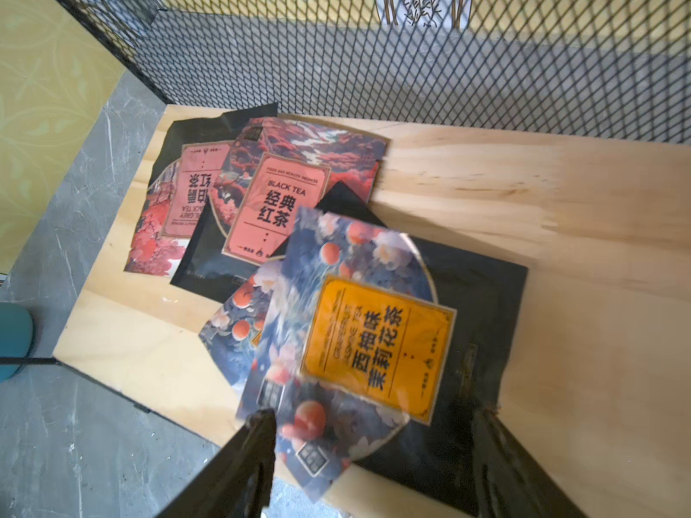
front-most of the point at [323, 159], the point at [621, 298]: the point at [621, 298]
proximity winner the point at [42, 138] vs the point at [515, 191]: the point at [515, 191]
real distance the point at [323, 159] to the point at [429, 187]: 2.0in
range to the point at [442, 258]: 4.2in
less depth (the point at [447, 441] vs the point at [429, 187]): the point at [447, 441]
